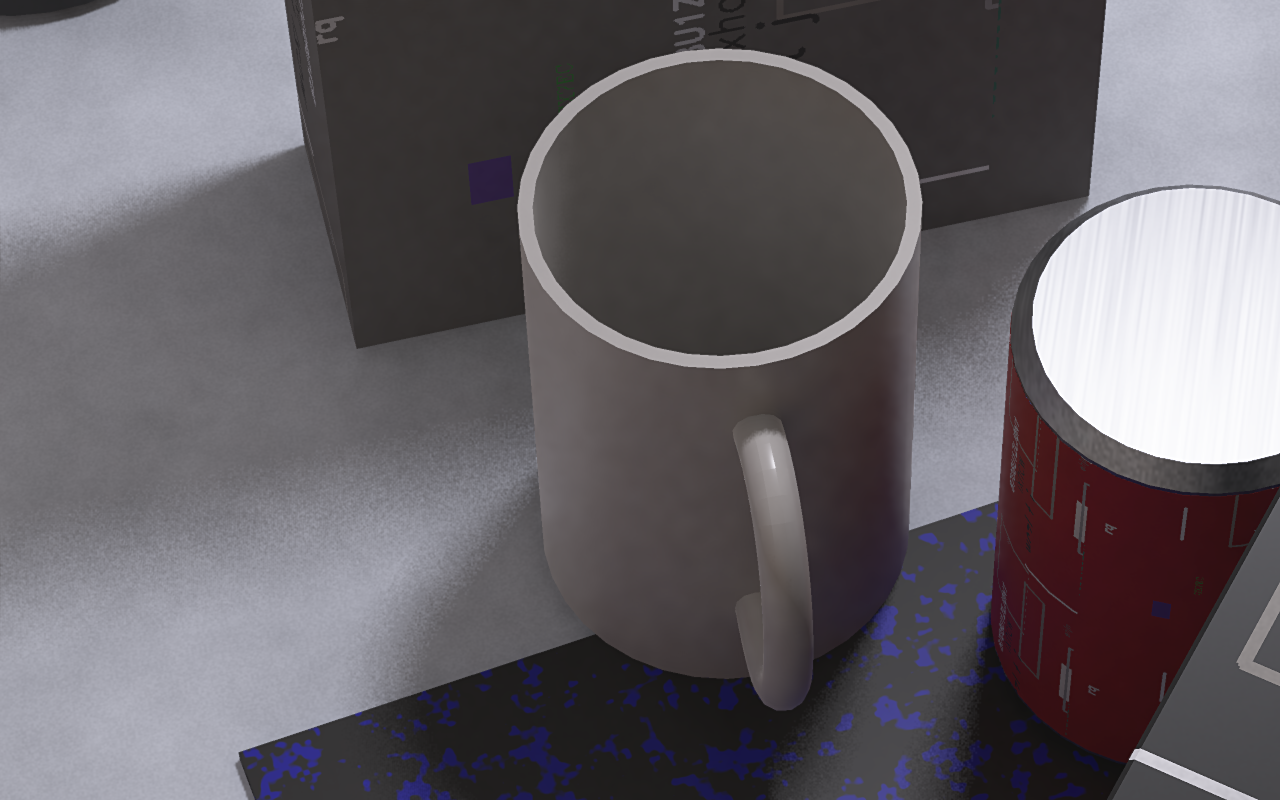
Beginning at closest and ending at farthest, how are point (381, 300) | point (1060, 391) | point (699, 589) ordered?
point (1060, 391), point (699, 589), point (381, 300)

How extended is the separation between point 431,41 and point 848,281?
101 millimetres

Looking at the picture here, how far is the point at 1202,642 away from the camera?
59.2cm

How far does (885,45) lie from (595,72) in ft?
0.211

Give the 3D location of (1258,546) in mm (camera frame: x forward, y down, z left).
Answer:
(601, 19, -82)

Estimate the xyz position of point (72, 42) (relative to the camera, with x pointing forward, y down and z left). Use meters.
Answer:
(1.070, -0.084, 0.134)

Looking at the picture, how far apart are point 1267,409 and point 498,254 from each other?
20.6cm

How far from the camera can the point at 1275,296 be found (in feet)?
2.880

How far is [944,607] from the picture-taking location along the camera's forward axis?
38.15 inches

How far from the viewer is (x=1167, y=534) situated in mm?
869

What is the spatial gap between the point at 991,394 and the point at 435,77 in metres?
0.149

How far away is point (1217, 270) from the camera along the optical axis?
0.882m

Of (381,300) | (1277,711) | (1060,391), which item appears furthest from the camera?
(381,300)

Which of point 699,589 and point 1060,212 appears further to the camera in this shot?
point 1060,212

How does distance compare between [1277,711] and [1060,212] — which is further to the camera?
[1060,212]

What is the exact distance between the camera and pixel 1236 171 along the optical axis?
103.9cm

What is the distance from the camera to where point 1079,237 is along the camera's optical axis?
2.911ft

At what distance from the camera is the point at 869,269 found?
94.2 centimetres

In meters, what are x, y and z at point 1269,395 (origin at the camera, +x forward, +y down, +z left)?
(0.864, -0.001, -0.120)

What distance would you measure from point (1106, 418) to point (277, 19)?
0.289m

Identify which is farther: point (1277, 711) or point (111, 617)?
point (111, 617)

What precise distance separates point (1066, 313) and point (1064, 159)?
5.91 inches

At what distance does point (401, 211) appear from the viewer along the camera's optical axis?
3.214 ft
